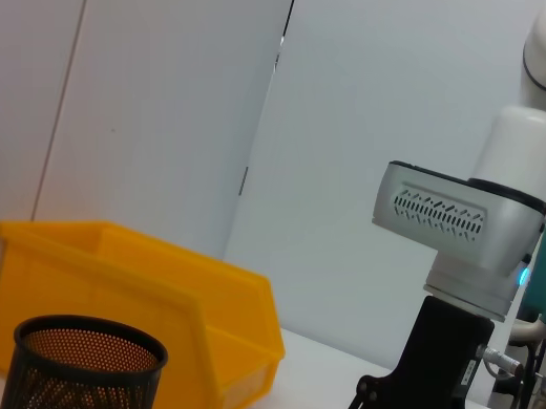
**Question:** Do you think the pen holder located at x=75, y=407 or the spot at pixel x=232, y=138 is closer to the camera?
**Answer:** pen holder located at x=75, y=407

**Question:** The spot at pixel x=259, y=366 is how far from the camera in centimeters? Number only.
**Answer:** 53.0

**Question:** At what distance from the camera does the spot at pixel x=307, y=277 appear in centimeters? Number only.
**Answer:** 89.4

